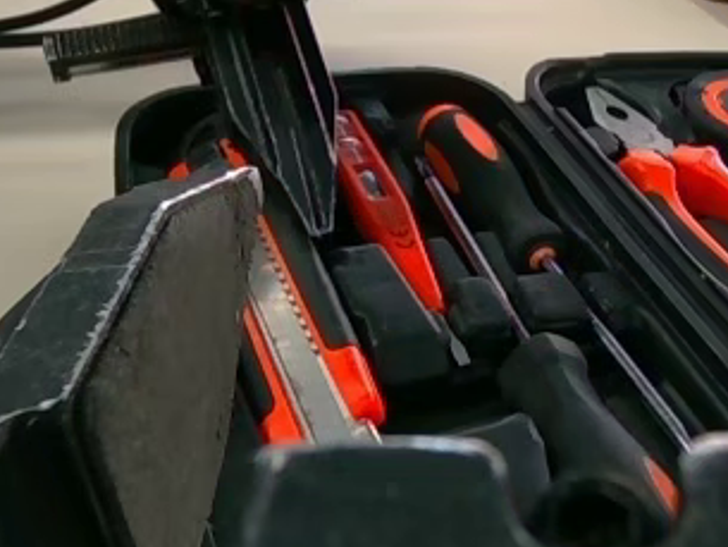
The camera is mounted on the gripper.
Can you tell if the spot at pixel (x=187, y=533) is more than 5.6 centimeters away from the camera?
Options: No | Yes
Yes
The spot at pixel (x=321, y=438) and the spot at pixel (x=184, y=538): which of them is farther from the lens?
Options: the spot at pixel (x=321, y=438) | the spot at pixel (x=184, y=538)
the spot at pixel (x=321, y=438)
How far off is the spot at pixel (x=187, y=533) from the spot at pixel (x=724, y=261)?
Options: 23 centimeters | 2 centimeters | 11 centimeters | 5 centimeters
23 centimeters
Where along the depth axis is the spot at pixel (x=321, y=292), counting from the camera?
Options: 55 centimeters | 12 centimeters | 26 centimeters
26 centimeters
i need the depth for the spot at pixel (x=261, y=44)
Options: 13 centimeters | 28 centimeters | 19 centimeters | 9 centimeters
28 centimeters
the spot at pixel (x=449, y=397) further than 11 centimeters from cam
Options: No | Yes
Yes
